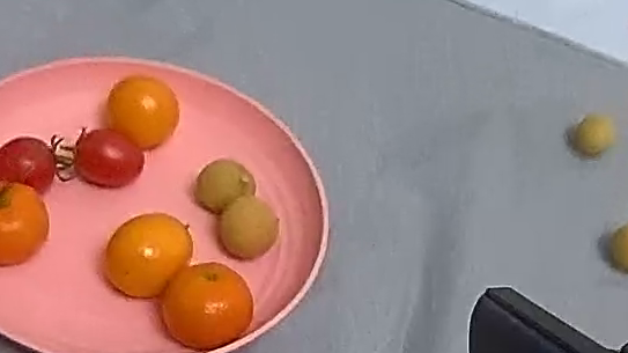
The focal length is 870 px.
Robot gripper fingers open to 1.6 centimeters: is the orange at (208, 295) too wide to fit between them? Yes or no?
yes
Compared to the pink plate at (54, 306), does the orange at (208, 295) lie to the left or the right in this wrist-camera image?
right
